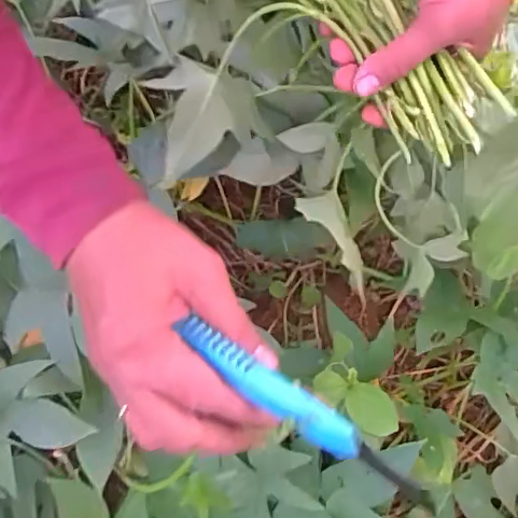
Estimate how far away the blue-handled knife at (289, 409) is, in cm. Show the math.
Edges: (173, 326), (430, 498)
Actual size across the line of sight ~ 14.8 cm
Size in the image = sqrt((430 - 173)**2 + (498 - 326)**2) = 309 px
Focal length ~ 610 px
Depth = focal length * actual size / size in the image = 610 * 14.8 / 309 = 29.2 cm
